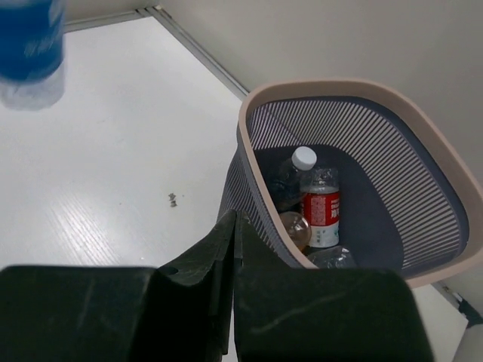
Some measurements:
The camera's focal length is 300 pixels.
Along the camera axes (x right, y down, z forward), how far is the bottle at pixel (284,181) from the camera in each direction? Give signed values in centimeters.
Answer: (5.3, 0.4, 43.6)
